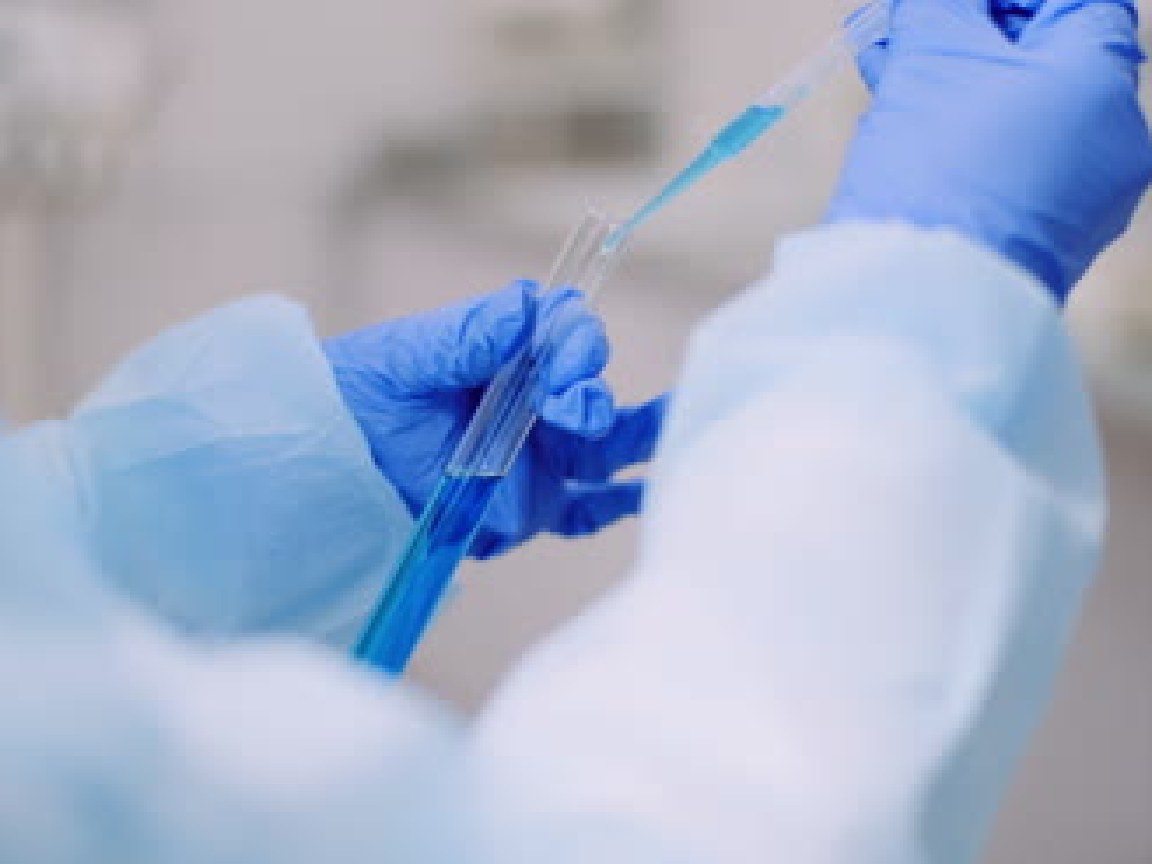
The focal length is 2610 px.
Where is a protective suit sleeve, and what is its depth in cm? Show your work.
Pixel: (229, 480)
Edge pixels: (99, 386), (379, 592)
Span in the image = √((379 − 99)² + (592 − 386)²) = 348 px
Physical span ≈ 11.2 cm
Depth = focal length × physical span ÷ span in the image = 2610 × 11.2 ÷ 348 = 84.0 cm
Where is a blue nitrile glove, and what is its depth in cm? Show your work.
Pixel: (449, 386)
Edge pixels: (330, 341), (642, 484)
Span in the image = √((642 − 330)² + (484 − 341)²) = 343 px
Physical span ≈ 11.9 cm
Depth = focal length × physical span ÷ span in the image = 2610 × 11.9 ÷ 343 = 90.6 cm
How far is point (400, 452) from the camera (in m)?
0.898
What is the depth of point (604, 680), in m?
0.649
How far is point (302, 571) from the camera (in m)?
0.836
